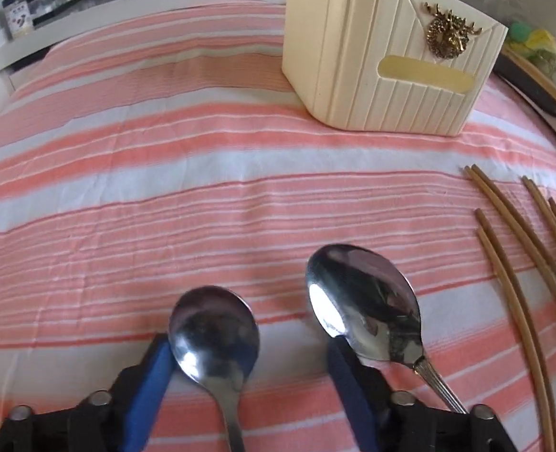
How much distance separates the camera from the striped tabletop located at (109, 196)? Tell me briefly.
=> About 0.15 m.
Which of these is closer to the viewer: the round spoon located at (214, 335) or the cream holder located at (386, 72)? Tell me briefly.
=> Pretty sure it's the round spoon.
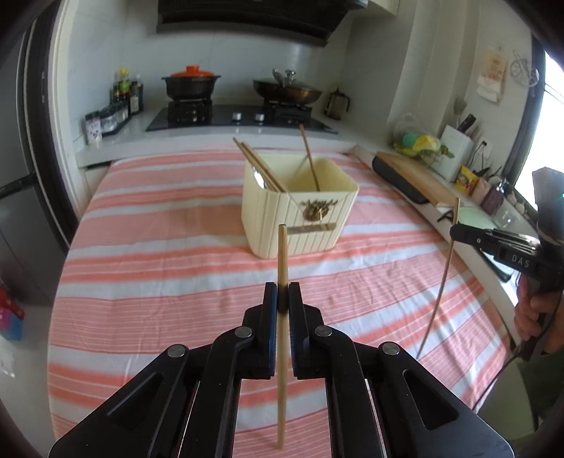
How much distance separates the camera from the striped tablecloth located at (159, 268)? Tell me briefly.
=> About 0.29 m.
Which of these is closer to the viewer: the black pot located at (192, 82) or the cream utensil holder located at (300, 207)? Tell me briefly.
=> Pretty sure it's the cream utensil holder.
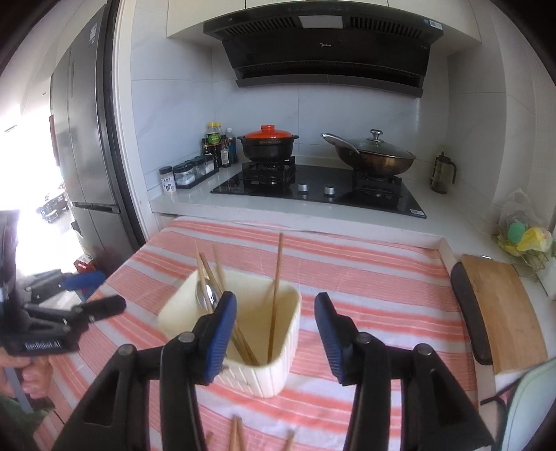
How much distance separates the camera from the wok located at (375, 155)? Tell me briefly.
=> About 0.58 m.
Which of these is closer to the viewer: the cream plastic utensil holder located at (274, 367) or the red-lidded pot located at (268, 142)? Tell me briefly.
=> Pretty sure it's the cream plastic utensil holder.
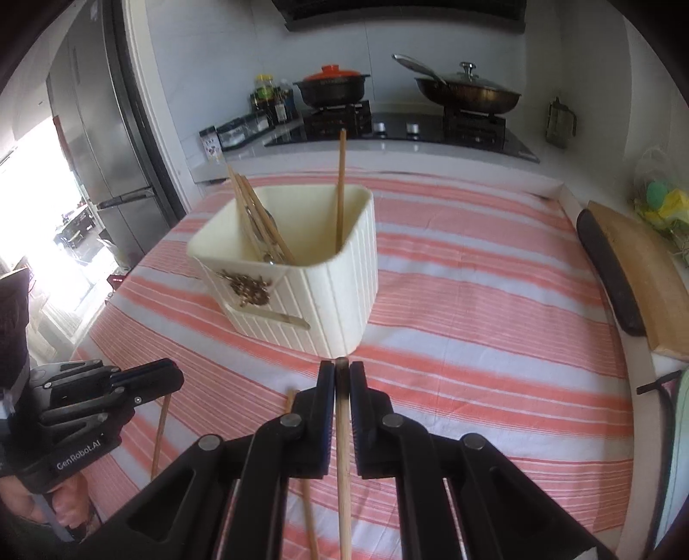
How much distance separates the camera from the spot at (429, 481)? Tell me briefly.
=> About 0.05 m.
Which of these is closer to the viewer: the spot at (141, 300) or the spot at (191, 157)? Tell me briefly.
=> Pretty sure it's the spot at (141, 300).
